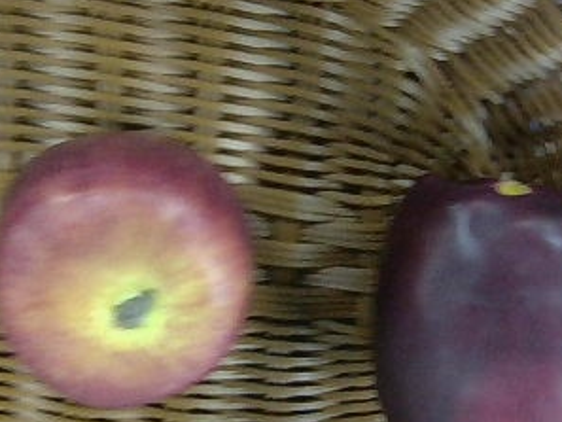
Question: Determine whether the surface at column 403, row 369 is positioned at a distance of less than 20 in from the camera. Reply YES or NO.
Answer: YES.

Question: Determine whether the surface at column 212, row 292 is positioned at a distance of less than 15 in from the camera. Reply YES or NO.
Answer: YES.

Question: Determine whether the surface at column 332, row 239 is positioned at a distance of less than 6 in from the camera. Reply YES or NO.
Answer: NO.

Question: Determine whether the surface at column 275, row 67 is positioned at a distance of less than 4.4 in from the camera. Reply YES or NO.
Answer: NO.

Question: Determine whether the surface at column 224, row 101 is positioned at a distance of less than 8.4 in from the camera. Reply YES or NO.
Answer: NO.

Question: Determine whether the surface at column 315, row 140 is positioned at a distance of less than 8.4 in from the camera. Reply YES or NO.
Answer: NO.

